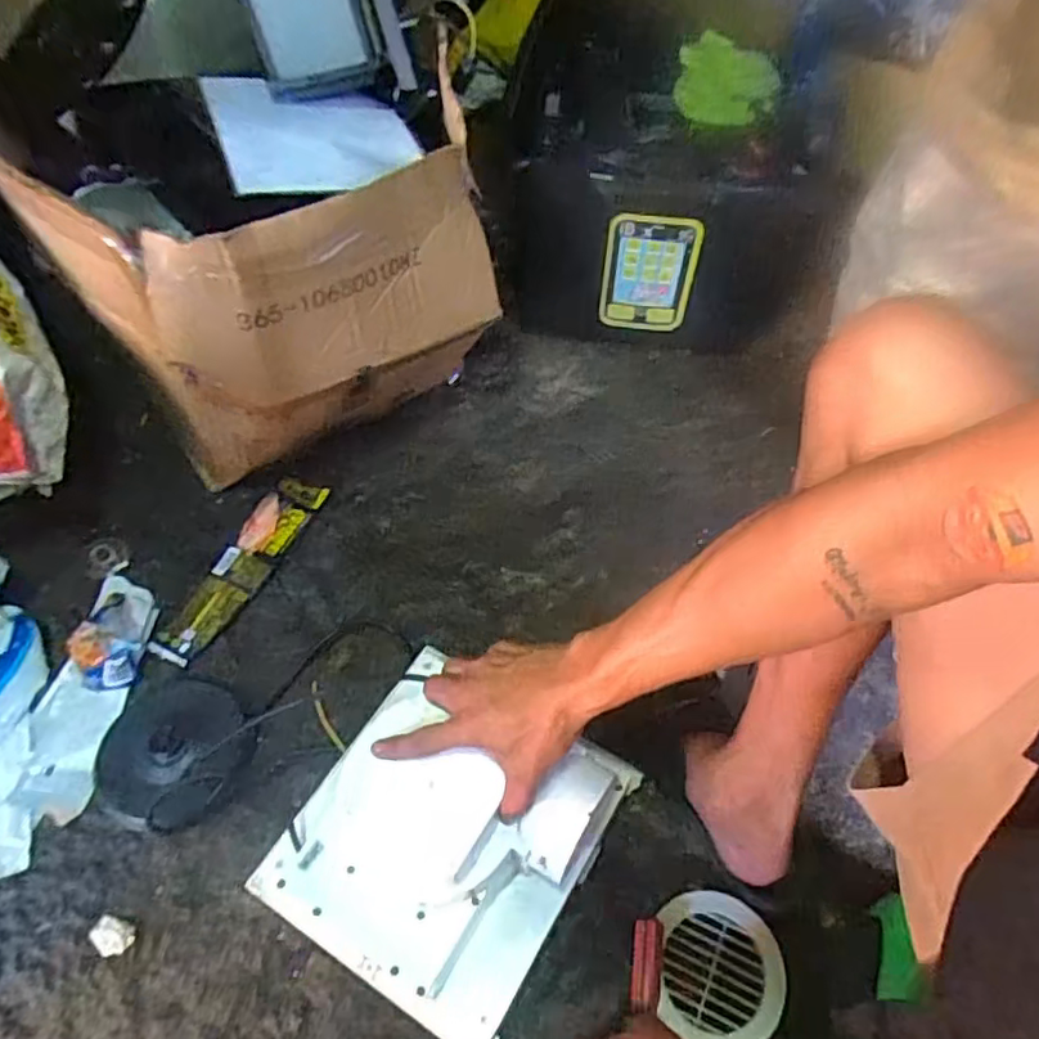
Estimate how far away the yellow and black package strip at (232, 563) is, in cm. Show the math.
Edge pixels: (310, 483), (170, 663)
Actual size ≈ 27.1 cm
Size in the image = √((310 − 170)² + (663 − 483)²) = 228 px
Focal length ≈ 750 px
Depth = focal length × actual size / size in the image = 750 × 27.1 / 228 = 89.1 cm
